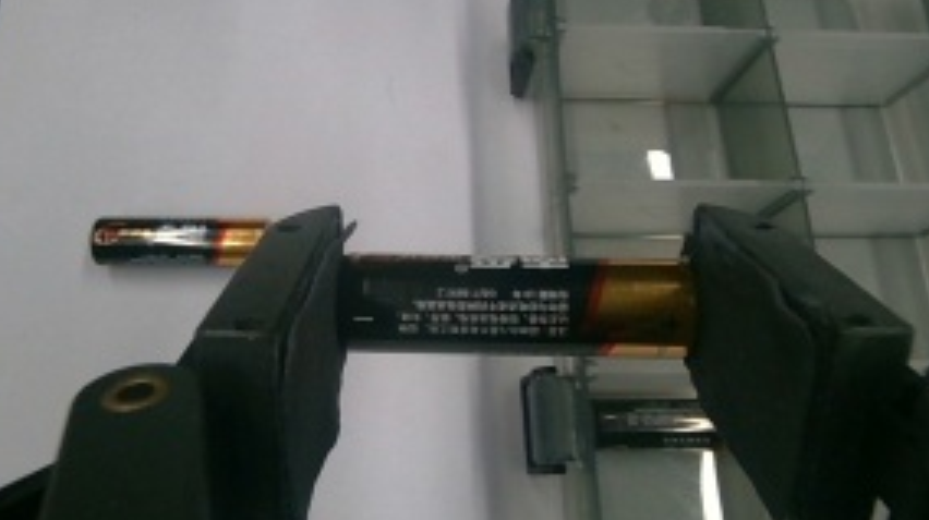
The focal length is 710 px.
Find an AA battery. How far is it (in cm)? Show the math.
Location: (423, 302)
Edges: (341, 301), (694, 310)
Apparent size = sqrt((694 - 341)^2 + (310 - 301)^2) = 353 px
Real size ≈ 4.2 cm
Distance = focal length * real size / apparent size = 710 * 4.2 / 353 = 8.4 cm
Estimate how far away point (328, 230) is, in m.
0.09
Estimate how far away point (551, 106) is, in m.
0.20
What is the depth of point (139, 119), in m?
0.23
